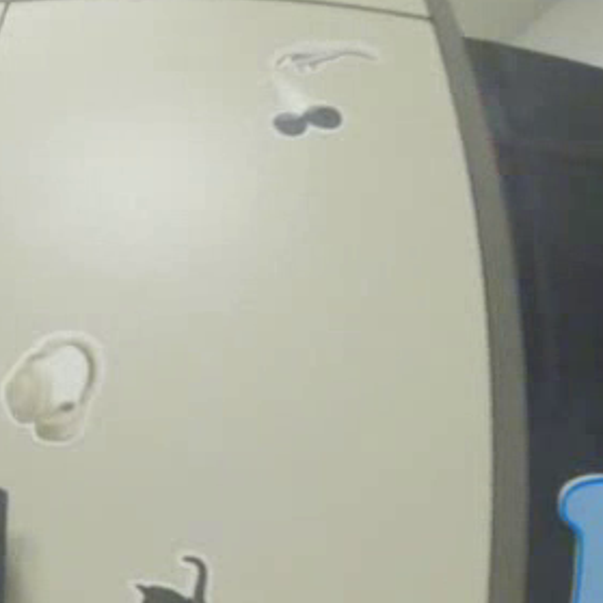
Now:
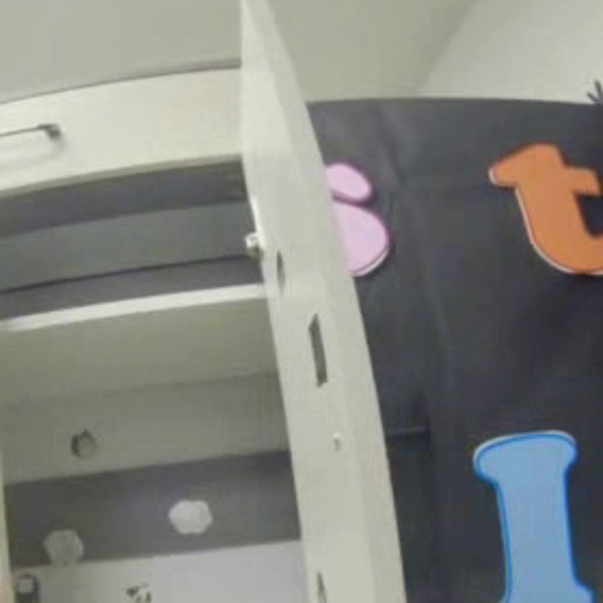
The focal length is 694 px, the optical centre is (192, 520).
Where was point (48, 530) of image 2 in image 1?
hidden
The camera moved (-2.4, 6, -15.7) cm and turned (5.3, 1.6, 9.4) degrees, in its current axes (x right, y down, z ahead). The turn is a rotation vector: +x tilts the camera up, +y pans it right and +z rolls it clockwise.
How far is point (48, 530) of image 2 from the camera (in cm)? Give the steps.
In image 1: hidden, so can't triangulate
Depth by eye ≈ 85.0 cm
